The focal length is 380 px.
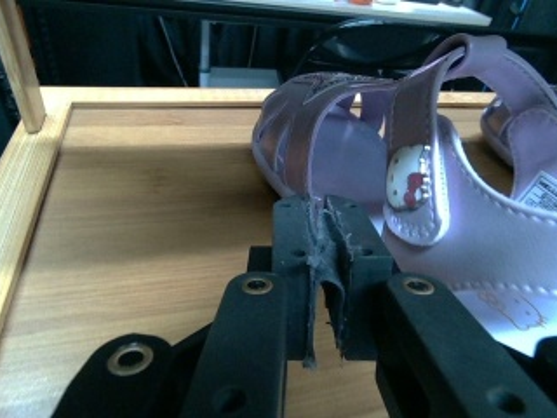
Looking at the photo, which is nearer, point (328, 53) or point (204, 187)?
point (204, 187)

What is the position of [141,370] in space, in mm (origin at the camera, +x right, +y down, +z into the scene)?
(-19, 23, 54)

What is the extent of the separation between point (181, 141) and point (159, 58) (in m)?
1.653

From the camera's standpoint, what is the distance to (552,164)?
0.391ft

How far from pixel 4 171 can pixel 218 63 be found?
1.671 m

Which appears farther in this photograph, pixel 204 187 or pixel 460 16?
pixel 460 16

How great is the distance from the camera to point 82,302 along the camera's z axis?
11.3cm

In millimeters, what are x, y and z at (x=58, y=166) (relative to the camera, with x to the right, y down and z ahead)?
(-96, -19, 164)

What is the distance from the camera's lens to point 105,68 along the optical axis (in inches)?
56.11

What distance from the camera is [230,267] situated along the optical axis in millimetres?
131

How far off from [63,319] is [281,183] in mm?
89

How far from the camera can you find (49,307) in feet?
0.361

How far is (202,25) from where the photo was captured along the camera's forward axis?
1361 mm

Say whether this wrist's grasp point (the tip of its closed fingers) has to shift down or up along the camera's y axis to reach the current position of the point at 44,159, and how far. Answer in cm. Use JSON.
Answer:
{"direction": "up", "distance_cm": 2.9}

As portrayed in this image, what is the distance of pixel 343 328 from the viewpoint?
7.7 cm

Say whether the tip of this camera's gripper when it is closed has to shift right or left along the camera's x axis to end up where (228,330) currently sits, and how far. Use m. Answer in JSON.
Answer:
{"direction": "left", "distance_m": 0.018}

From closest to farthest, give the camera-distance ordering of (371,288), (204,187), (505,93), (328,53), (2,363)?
(371,288) → (2,363) → (505,93) → (204,187) → (328,53)

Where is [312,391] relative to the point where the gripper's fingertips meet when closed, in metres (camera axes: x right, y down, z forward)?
(-0.002, 0.041, -0.014)

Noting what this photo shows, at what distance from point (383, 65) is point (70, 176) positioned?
1.148 meters

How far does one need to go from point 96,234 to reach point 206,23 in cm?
140.6

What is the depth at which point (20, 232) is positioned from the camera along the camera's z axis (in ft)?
0.417

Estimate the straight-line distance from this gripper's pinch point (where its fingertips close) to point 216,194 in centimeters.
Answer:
6.3

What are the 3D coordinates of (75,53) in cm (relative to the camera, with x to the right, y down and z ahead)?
(-78.4, -60.3, 146.0)

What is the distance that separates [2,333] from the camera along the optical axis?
102mm

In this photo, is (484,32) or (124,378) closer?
(124,378)

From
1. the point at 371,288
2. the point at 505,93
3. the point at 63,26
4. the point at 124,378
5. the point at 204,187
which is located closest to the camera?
the point at 124,378

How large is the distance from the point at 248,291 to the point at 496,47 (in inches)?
3.93
